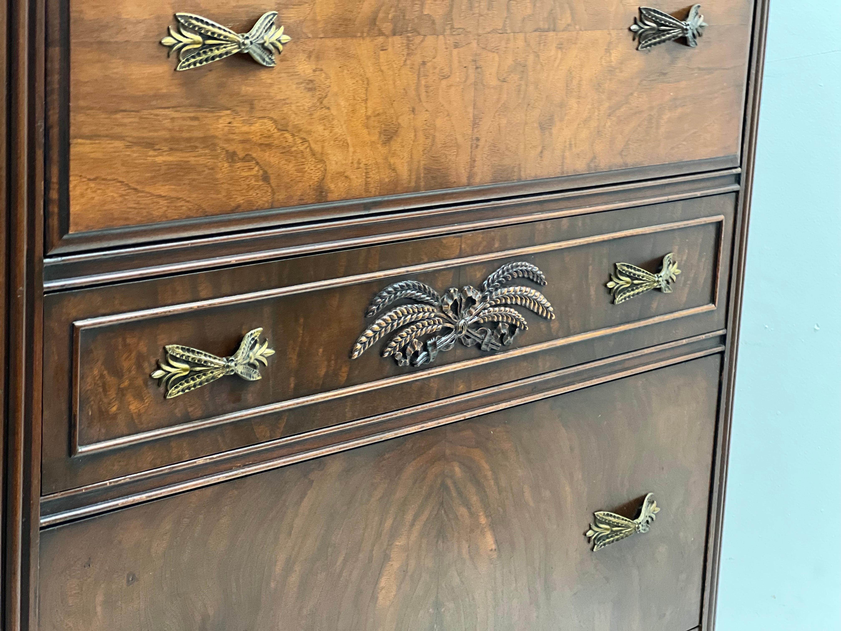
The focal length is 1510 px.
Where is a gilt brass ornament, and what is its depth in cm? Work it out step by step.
Position in the image: (453, 316)
Opposite edges: (354, 344), (542, 295)
Size in the image = √((542 − 354)² + (344 − 295)²) = 194 px
Physical size ≈ 18.5 cm
Distance from the camera = focal length × physical size ÷ size in the image = 1510 × 18.5 ÷ 194 = 144.0 cm
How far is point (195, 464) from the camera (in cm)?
130.0
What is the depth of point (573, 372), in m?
1.562
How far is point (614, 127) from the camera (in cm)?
151.4
